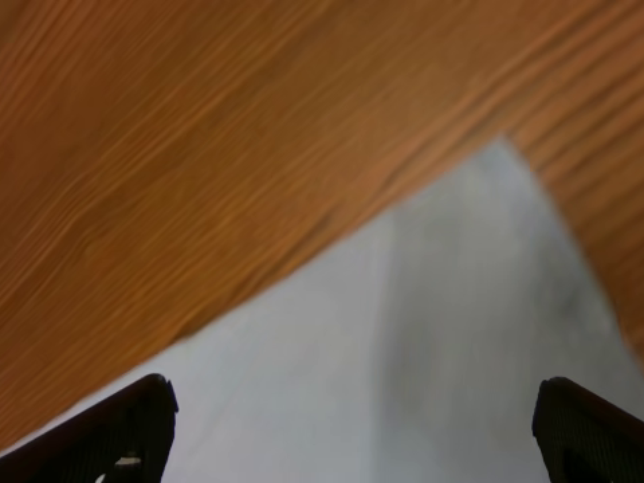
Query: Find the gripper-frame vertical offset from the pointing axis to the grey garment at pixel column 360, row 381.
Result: down: 0.085 m
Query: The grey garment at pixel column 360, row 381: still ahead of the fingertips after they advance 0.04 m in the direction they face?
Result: yep
